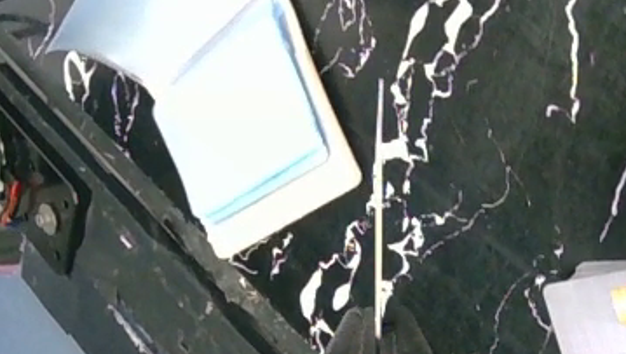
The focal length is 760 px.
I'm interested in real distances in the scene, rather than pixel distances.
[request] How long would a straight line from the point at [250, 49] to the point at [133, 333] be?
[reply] approximately 20.7cm
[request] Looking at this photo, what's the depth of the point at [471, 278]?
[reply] approximately 27.1cm
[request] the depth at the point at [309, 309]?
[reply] approximately 33.7cm
